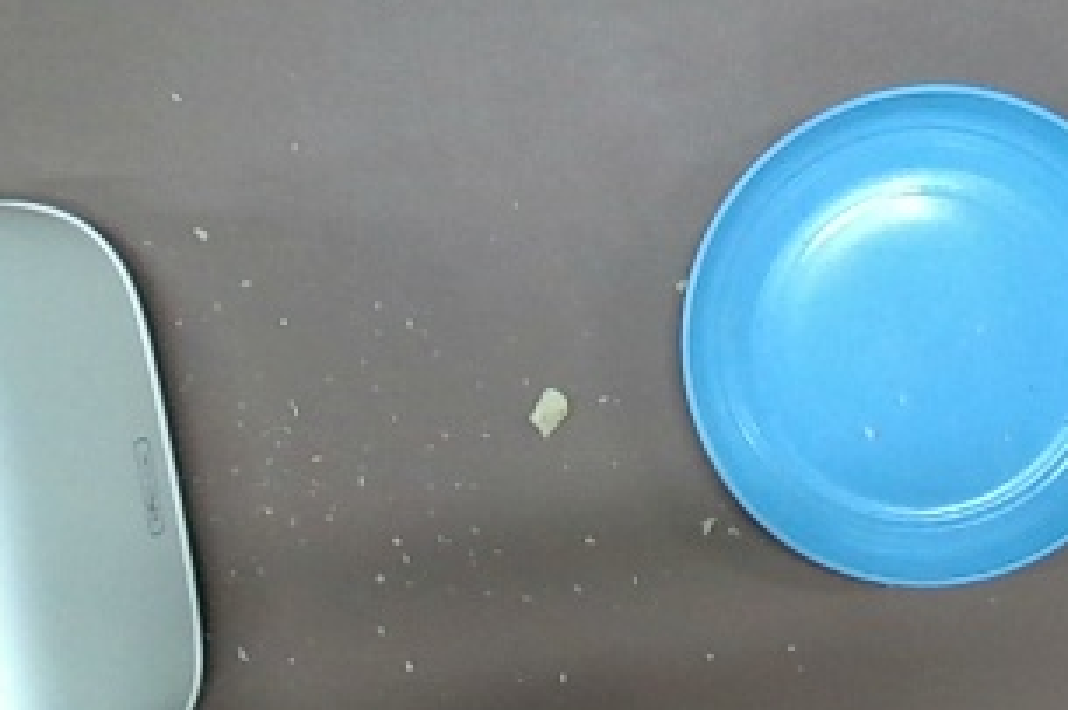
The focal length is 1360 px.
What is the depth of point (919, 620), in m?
0.57
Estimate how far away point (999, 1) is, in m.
0.54
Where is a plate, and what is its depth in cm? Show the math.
Location: (933, 292)
Edges: (931, 85), (931, 582)
Size in the image = 582 - 85 = 497 px
Physical size ≈ 19.8 cm
Depth = focal length * physical size / size in the image = 1360 * 19.8 / 497 = 54.2 cm
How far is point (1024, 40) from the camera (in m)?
0.55
